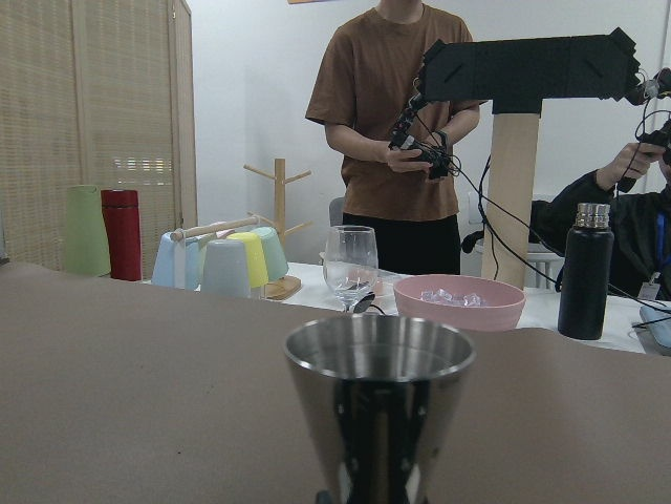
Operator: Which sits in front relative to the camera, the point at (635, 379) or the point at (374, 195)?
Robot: the point at (635, 379)
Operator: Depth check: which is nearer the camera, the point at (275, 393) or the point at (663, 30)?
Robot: the point at (275, 393)
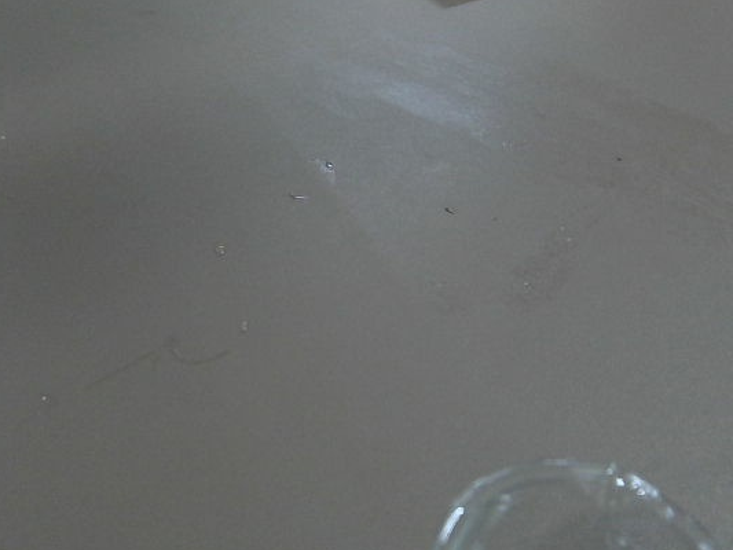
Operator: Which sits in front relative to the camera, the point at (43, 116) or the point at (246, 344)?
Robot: the point at (246, 344)
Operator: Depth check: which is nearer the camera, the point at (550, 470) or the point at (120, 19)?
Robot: the point at (550, 470)
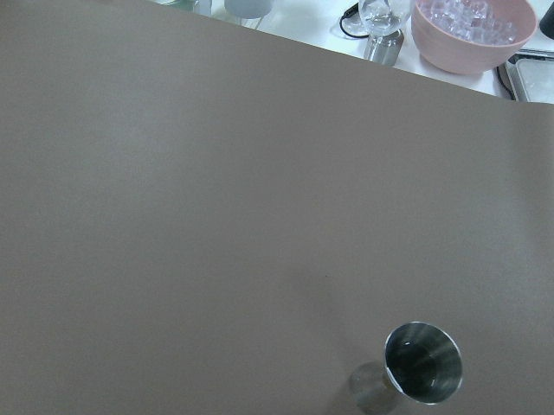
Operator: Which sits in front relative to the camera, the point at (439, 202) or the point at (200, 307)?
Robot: the point at (200, 307)
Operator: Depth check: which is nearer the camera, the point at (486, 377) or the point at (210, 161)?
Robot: the point at (486, 377)
